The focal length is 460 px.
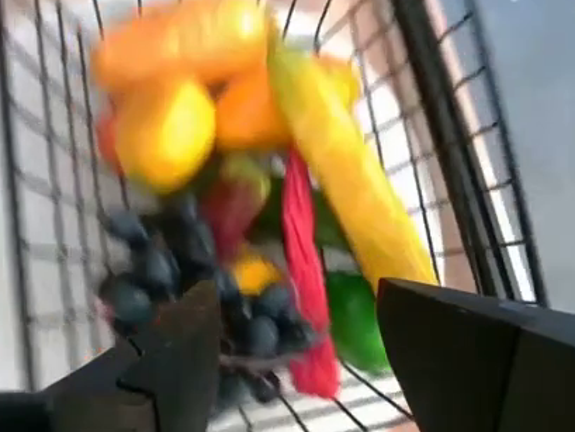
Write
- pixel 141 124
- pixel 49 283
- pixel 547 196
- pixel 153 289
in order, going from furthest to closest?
pixel 547 196
pixel 49 283
pixel 141 124
pixel 153 289

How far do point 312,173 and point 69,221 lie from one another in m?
0.159

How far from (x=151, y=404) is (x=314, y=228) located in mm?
216

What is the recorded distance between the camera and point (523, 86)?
5.025 ft

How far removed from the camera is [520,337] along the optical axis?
0.212 ft

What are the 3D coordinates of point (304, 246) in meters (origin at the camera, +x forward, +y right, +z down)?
(0.260, 0.009, 0.018)

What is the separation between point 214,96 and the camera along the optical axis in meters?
0.263

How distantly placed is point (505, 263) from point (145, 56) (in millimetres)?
289

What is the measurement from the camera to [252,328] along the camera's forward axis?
0.736 feet

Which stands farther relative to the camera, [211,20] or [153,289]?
[211,20]

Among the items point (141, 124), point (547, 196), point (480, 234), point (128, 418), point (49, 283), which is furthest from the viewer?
point (547, 196)

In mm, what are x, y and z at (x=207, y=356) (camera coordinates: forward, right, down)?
(85, -15, 26)

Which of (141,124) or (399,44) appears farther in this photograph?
(399,44)

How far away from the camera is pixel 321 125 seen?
24.5 cm

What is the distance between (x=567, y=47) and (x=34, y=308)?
6.052 ft

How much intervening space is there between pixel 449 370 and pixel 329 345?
0.183 m

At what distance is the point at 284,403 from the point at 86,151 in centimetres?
21.0

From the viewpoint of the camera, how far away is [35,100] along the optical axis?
11.46 inches

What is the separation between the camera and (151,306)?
0.202 meters

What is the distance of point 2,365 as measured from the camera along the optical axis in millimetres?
261

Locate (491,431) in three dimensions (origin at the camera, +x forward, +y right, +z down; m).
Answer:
(0.066, 0.029, 0.031)

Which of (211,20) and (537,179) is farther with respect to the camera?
(537,179)

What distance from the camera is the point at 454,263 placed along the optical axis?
1.136 feet
